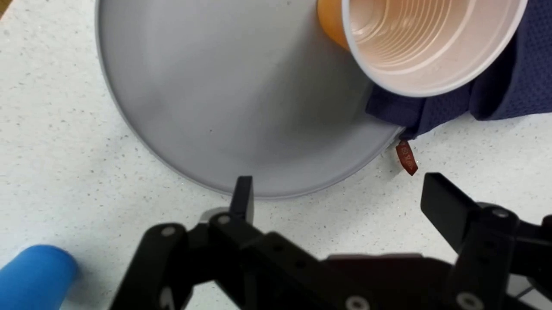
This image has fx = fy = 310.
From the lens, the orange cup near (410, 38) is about 21.8 cm away.
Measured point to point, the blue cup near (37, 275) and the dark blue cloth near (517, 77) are 43.5 cm apart.
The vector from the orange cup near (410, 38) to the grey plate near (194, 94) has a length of 17.5 cm.
